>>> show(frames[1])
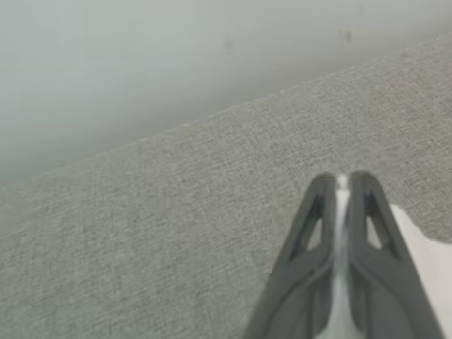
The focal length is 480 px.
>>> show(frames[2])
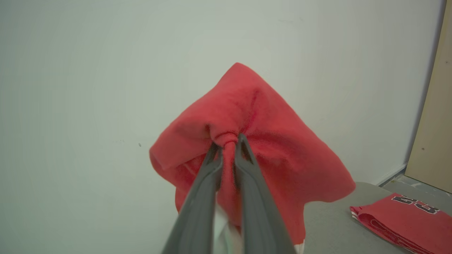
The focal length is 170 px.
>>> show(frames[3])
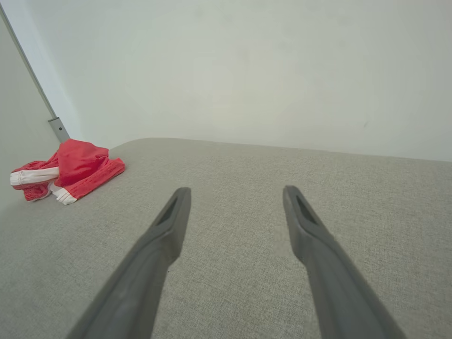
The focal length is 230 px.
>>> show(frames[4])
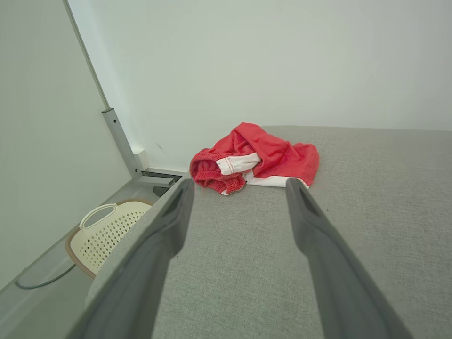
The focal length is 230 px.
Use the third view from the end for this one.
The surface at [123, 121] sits 36 centimetres from the camera.
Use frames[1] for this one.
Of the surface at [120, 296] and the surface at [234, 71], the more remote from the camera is the surface at [234, 71].
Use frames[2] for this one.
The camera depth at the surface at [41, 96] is 29 centimetres.
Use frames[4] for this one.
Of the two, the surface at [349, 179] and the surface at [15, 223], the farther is the surface at [15, 223].
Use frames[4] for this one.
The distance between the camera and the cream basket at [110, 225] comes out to 75 centimetres.
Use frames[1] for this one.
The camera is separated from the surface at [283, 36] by 35 centimetres.
